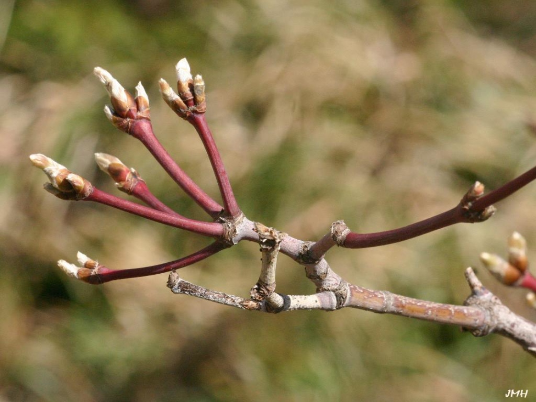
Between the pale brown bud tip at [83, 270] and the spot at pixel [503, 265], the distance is 10 cm.
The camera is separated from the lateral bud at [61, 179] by 17 cm.
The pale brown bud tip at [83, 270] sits 18 cm from the camera.
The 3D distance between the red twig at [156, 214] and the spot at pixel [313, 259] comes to 4 cm.
